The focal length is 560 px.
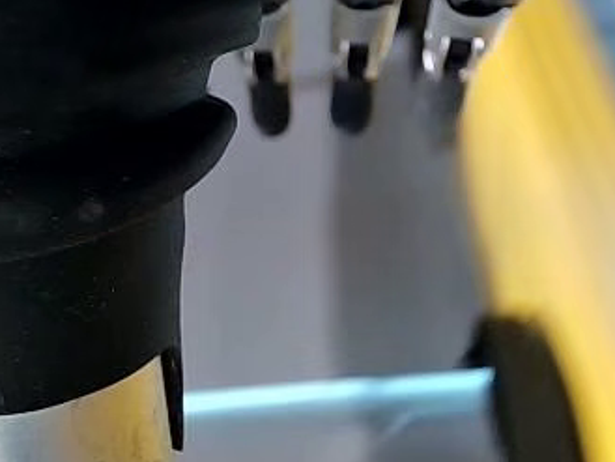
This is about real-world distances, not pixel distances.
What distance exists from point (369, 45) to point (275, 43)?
29mm

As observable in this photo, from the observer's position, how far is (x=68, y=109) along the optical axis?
0.055 metres

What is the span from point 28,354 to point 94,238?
0.066 ft

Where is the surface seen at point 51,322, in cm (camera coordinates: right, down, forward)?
(-3.2, 1.2, 7.1)

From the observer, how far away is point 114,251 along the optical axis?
0.227ft

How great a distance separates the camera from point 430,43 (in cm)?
16.7

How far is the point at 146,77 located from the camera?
0.059 metres

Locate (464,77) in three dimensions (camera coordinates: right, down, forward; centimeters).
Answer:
(4.9, -4.8, 17.7)

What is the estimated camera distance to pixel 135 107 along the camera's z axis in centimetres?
6.1

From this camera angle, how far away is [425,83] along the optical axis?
17.9 cm

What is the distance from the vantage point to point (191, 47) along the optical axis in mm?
61

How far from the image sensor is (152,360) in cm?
8.7

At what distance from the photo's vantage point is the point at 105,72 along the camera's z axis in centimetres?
5.5

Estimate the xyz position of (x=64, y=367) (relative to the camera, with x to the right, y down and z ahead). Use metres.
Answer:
(-0.033, 0.018, 0.076)

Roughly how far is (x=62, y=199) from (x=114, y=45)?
0.017 metres

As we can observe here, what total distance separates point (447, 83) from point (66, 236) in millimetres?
143

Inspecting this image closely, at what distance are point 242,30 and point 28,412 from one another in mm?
60

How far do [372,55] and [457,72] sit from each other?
1.05 inches
